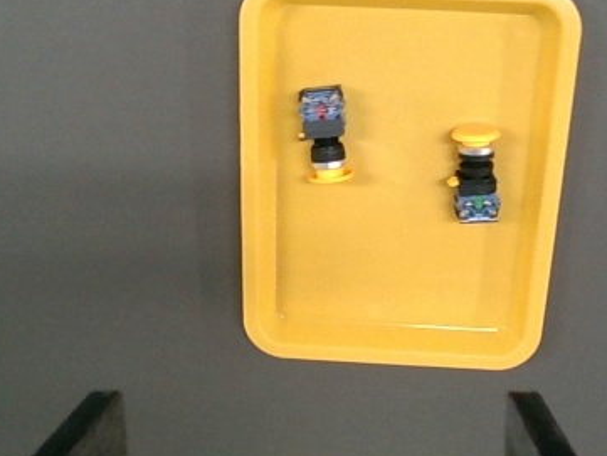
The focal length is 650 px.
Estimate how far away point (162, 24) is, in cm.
54.2
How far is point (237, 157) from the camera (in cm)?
57.0
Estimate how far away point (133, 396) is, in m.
0.65
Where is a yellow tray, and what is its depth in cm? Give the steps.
Position in the image: (365, 271)
Edge pixels: (242, 164), (560, 178)
Apparent span = √((560 − 242)² + (178 − 164)²) = 318 px
Actual span ≈ 26.1 cm
Distance = focal length × actual span ÷ apparent span = 650 × 26.1 ÷ 318 = 53.3 cm
